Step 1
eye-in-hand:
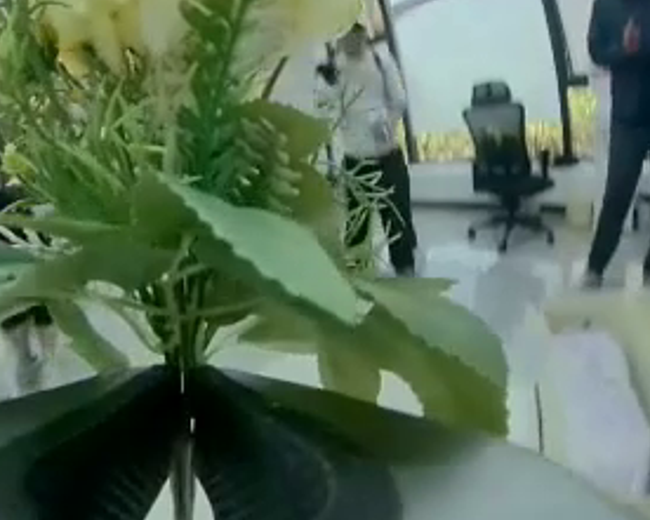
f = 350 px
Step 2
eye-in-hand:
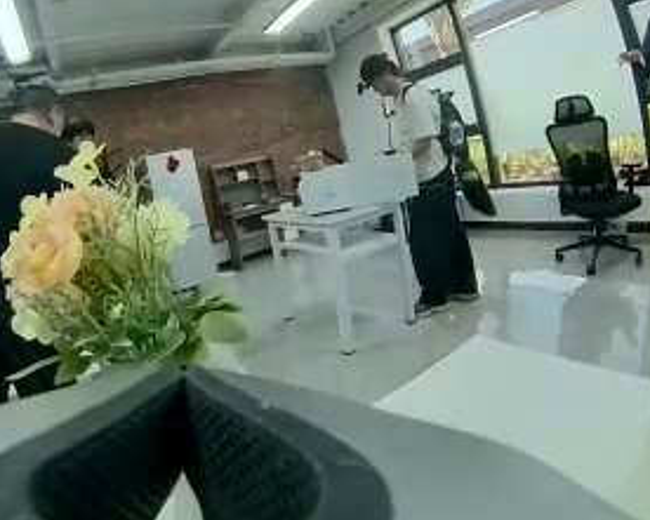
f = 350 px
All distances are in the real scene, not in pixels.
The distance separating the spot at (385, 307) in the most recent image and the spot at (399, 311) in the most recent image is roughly 0.13 metres.
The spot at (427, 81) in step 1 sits 3.64 metres from the camera.
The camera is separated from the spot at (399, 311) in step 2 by 2.49 metres.
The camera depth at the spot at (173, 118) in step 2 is 3.60 metres.
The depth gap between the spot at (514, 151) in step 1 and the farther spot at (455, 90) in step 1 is 0.76 metres.
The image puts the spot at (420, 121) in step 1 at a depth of 3.89 metres.
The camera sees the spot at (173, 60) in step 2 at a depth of 3.56 metres.
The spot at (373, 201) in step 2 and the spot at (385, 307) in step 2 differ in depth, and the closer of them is the spot at (373, 201) in step 2.
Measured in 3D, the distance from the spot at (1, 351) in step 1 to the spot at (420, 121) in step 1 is 4.15 metres.
